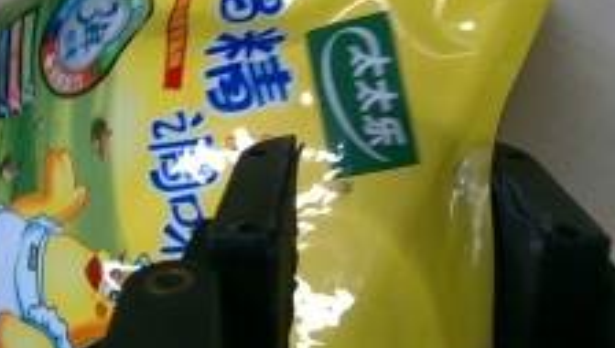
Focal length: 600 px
### What's the distance to the point at (550, 187) from the camera position, in inches?
3 inches

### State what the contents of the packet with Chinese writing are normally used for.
They are a seasoning, normally used to flavour food when cooking.

### Checking: how far is the point at (185, 297) from my camera right now, in inches?
3 inches

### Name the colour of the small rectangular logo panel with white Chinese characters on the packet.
The logo panel is dark green.

### Range to the pouch located at (358, 4), in inches?
4 inches

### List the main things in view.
A shiny printed food packet, a pair of black gripper jaws and a pale surface are in view.

